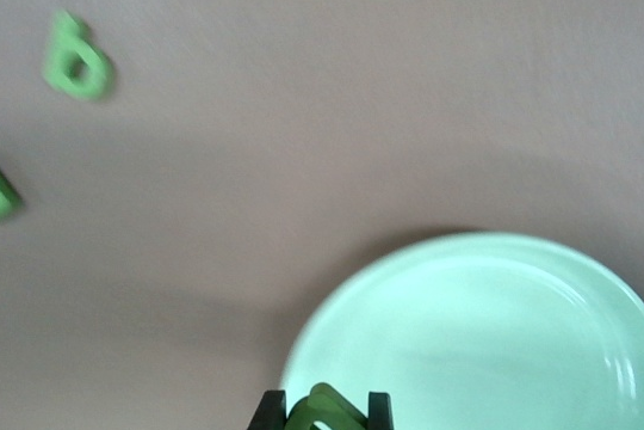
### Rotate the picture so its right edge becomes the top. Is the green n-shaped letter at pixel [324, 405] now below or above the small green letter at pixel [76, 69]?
above

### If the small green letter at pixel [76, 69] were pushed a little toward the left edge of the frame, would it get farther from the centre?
yes

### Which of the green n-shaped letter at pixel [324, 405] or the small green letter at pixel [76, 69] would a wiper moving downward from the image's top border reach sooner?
the small green letter

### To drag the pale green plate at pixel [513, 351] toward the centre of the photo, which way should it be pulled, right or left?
left

